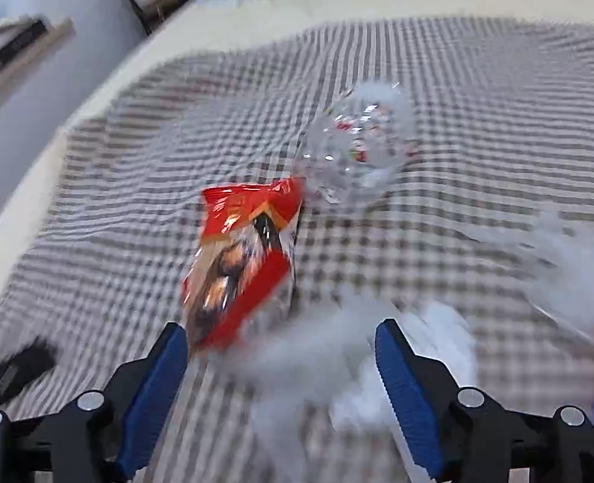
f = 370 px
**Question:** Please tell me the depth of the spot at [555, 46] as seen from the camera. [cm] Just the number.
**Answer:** 33.2

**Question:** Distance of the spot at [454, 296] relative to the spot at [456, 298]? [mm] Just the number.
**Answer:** 2

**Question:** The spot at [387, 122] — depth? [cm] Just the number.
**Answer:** 21.9

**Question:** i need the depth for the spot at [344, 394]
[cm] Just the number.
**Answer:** 17.9

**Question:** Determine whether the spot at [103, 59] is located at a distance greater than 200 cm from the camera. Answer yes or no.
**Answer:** no

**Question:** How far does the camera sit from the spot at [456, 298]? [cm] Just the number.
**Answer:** 20.1

